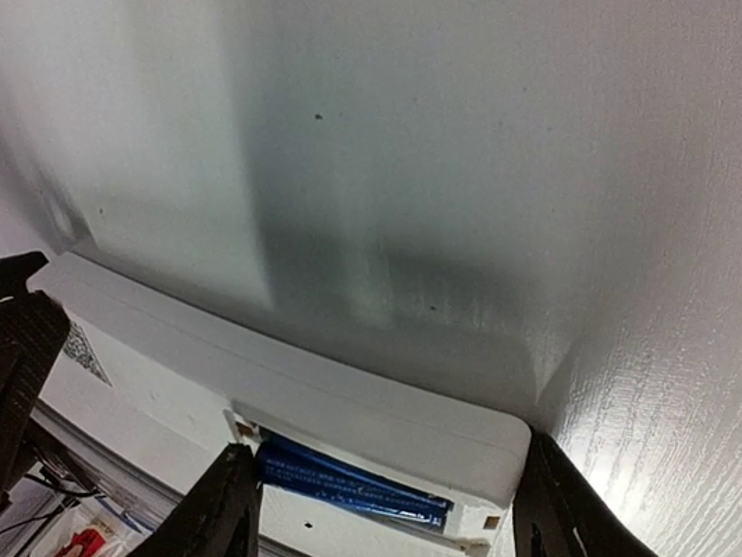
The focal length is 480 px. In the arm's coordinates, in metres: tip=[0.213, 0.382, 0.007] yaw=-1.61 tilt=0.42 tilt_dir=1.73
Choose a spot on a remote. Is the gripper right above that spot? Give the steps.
Remote: pixel (302, 378)
Where the gripper would land: (385, 469)
Offset right in the picture ≈ -0.019 m
Offset up in the picture ≈ 0.020 m
Picture right, in the arm's axes = (cos(yaw), sin(yaw)) = (cos(-1.61), sin(-1.61)) = (-0.039, -0.999)
Picture up, in the arm's axes = (-sin(yaw), cos(yaw)) = (0.999, -0.039)
Move = offset right · picture right + offset up · picture up = -0.019 · (-0.039, -0.999) + 0.020 · (0.999, -0.039) = (0.021, 0.018) m
New position = tip + move = (0.213, 0.382) + (0.021, 0.018) = (0.234, 0.400) m
Distance to move = √(0.021² + 0.018²) = 0.028 m
Lined up (within 0.02 m)? 0.028 ≥ 0.02, so no
